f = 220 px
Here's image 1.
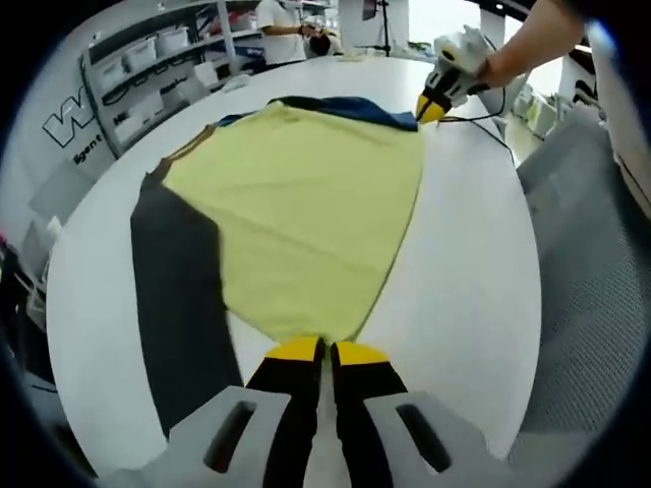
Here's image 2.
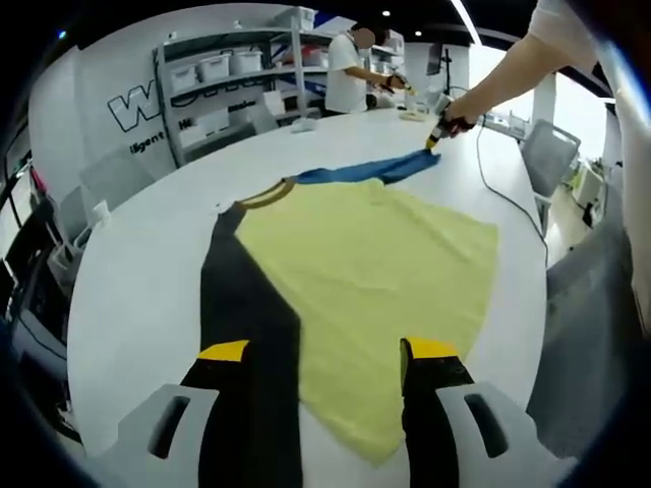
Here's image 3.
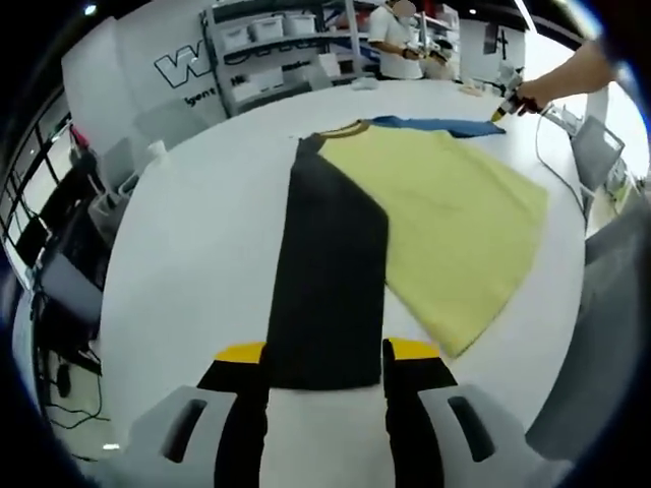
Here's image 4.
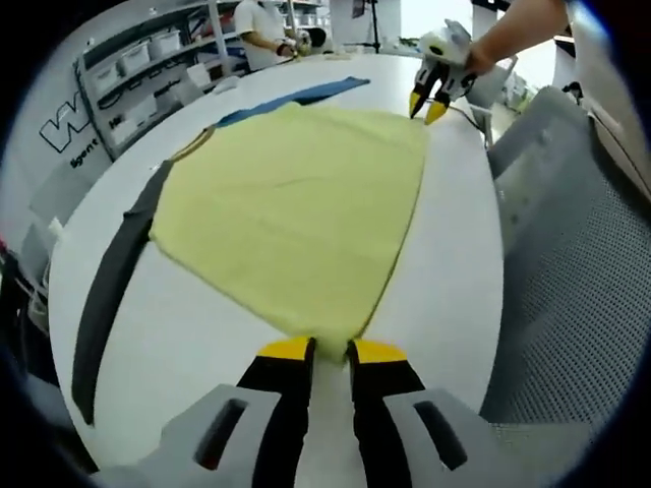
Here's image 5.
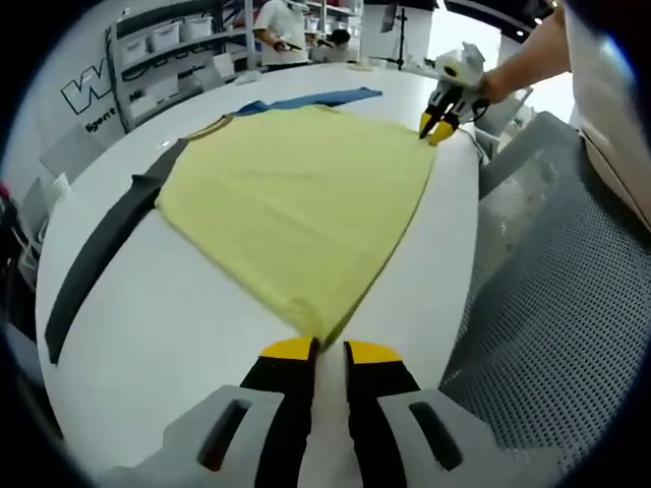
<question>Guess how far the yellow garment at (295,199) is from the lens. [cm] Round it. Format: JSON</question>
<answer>{"answer_cm": 21}</answer>
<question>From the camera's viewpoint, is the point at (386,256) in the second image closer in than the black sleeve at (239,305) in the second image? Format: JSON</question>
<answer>{"answer": false}</answer>
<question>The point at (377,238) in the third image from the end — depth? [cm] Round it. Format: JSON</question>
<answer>{"answer_cm": 21}</answer>
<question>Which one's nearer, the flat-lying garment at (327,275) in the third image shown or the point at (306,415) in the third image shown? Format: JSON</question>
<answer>{"answer": "point at (306,415) in the third image shown"}</answer>
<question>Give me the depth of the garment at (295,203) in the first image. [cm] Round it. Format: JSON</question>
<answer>{"answer_cm": 20}</answer>
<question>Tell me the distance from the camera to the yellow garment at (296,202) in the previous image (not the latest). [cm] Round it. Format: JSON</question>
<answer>{"answer_cm": 20}</answer>
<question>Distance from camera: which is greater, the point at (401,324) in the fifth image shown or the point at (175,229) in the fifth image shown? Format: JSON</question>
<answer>{"answer": "point at (175,229) in the fifth image shown"}</answer>
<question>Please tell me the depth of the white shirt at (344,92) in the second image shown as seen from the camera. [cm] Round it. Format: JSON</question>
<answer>{"answer_cm": 128}</answer>
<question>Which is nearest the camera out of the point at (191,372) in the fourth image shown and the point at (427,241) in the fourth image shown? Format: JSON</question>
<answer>{"answer": "point at (191,372) in the fourth image shown"}</answer>
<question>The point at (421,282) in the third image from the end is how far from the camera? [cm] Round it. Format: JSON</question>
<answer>{"answer_cm": 18}</answer>
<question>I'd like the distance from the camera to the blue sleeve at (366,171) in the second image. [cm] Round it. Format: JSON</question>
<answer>{"answer_cm": 46}</answer>
